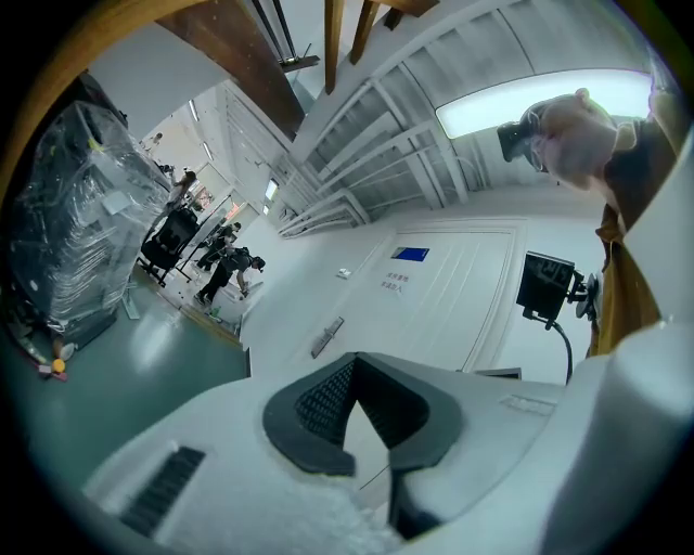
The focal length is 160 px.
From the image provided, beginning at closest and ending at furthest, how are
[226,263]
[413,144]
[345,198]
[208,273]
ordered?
[413,144]
[345,198]
[226,263]
[208,273]

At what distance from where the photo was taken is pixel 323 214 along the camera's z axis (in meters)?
2.511

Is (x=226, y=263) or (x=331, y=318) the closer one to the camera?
(x=331, y=318)

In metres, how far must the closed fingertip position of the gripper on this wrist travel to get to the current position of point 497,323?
0.736

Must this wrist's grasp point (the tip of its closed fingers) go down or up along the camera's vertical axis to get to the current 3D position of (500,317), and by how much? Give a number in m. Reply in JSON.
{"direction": "down", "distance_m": 0.117}

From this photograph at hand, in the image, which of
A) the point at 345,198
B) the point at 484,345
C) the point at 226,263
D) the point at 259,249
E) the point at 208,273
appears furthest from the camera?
the point at 259,249

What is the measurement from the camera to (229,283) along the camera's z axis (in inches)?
111.27

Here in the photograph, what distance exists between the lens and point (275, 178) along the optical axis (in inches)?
112.10

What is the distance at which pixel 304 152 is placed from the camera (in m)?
1.701

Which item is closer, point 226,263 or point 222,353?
point 222,353

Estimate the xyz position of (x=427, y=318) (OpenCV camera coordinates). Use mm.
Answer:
(383, 209, 750)

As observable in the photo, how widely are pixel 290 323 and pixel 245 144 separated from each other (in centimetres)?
349.2

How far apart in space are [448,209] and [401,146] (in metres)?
0.618

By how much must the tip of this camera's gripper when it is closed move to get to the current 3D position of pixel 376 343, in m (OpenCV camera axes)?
(0.137, 0.311, 0.732)

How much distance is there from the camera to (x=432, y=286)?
85.0 centimetres

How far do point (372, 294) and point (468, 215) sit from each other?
906mm

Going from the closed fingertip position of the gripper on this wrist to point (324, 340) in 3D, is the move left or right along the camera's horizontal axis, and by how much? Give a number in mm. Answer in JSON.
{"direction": "left", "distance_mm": 184}

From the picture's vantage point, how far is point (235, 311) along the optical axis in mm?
2679

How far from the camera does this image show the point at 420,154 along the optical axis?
3.193ft

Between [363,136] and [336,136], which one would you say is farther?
[336,136]

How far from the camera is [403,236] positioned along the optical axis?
1.330m

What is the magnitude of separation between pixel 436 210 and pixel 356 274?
2.931 feet

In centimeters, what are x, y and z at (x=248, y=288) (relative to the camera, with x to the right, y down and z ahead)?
(-204.7, 26.2, 300.6)

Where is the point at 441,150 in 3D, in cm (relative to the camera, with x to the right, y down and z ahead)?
(59.8, -82.2, 82.7)

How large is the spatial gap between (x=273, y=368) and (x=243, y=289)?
2.265m

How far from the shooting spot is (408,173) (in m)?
1.412

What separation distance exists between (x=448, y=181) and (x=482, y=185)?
296 mm
